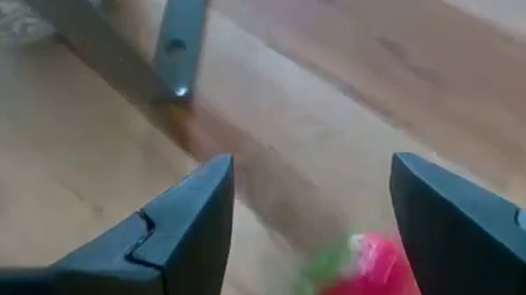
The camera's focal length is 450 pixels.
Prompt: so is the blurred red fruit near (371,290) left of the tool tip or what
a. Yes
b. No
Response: b. No

